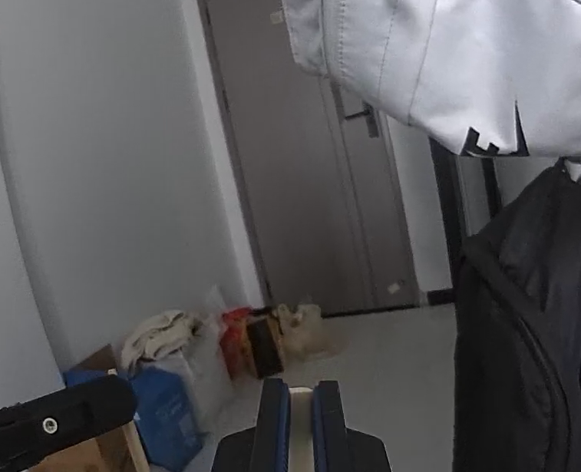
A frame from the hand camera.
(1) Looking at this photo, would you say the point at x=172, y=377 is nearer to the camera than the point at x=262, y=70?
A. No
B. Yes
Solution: B
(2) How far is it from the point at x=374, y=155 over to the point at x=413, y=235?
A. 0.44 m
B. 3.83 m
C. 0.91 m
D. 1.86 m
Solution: A
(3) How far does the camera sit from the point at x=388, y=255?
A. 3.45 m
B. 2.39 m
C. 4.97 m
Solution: B
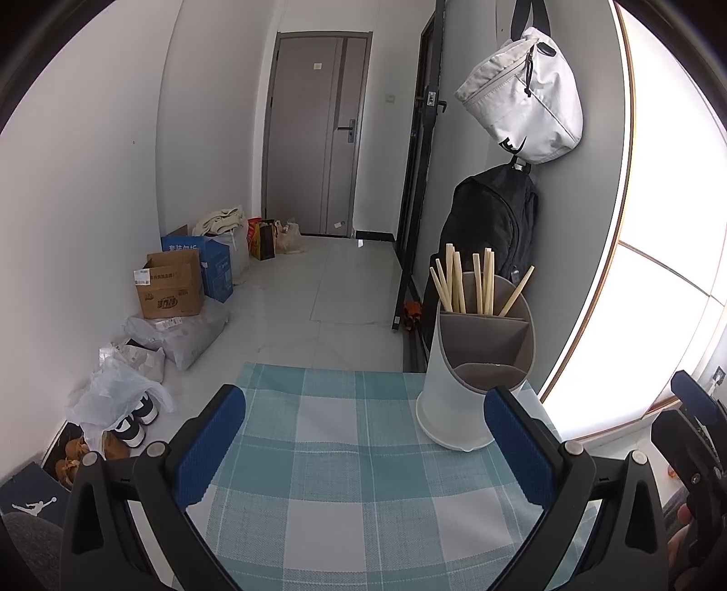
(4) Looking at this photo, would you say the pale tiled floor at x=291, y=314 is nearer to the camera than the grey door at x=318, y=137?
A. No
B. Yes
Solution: B
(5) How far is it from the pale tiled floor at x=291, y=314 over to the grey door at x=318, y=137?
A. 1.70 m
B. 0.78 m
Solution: A
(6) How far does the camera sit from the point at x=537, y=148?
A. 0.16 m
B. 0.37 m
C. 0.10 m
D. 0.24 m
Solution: B
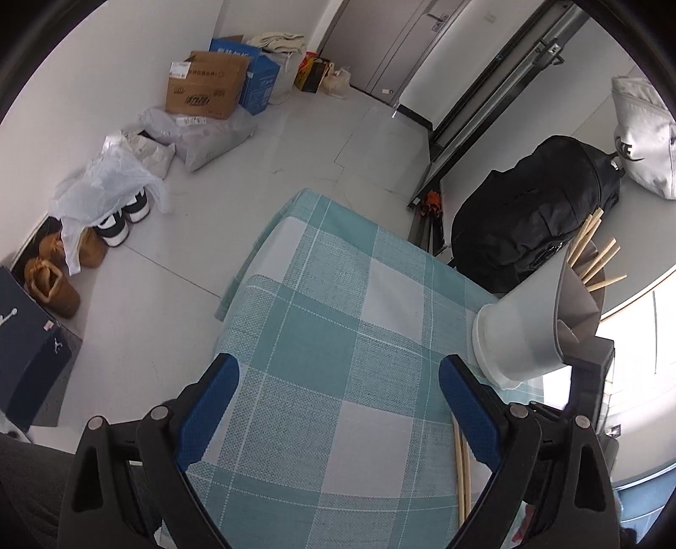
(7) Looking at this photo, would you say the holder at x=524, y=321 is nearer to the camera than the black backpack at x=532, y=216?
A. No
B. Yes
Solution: B
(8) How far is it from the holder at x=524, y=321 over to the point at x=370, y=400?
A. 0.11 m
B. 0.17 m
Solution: B
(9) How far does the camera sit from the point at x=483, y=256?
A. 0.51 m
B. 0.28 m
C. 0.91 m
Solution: A
